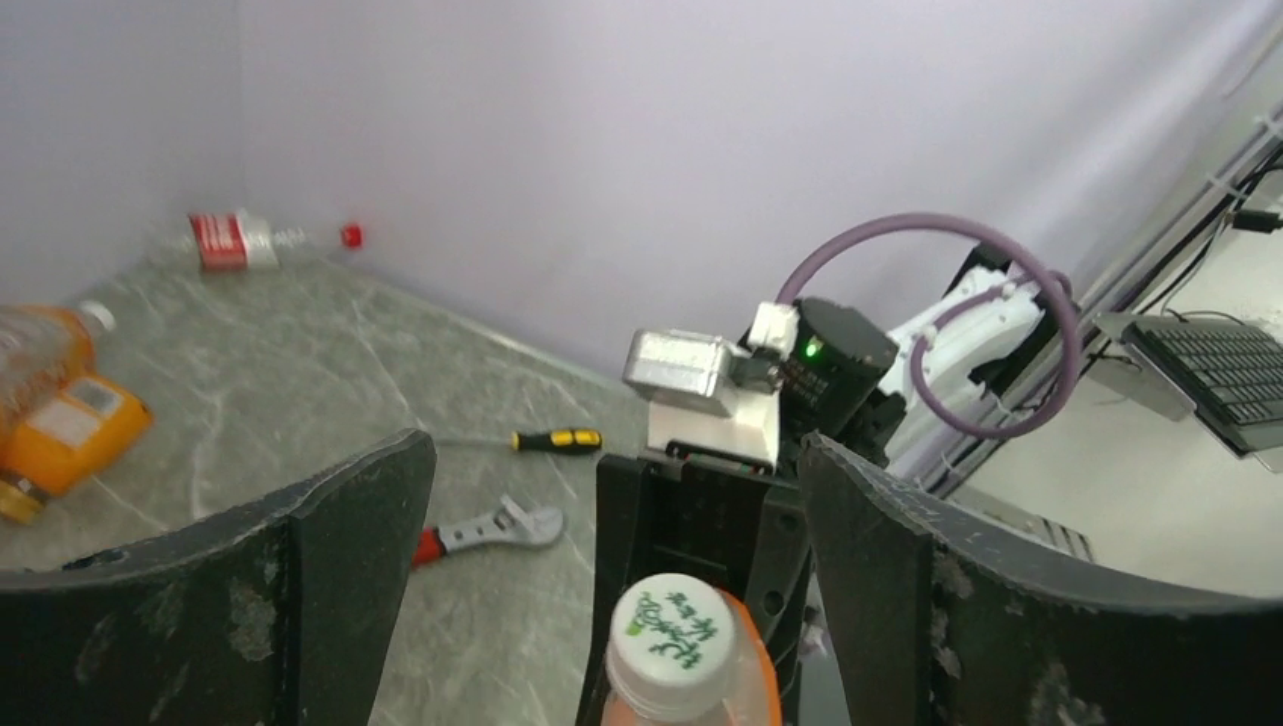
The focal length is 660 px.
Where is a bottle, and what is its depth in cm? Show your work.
Pixel: (224, 242)
Edge pixels: (253, 216), (255, 269)
Apparent size = sqrt((255 - 253)^2 + (269 - 216)^2) = 53 px
Real size ≈ 6.3 cm
Depth = focal length * real size / apparent size = 660 * 6.3 / 53 = 78.5 cm
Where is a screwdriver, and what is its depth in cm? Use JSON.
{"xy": [572, 442], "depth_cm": 73.1}
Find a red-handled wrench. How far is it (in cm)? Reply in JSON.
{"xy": [510, 525], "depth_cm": 63.8}
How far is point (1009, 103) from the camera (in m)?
0.631
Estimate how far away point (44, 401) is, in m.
0.506
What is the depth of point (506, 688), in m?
0.534
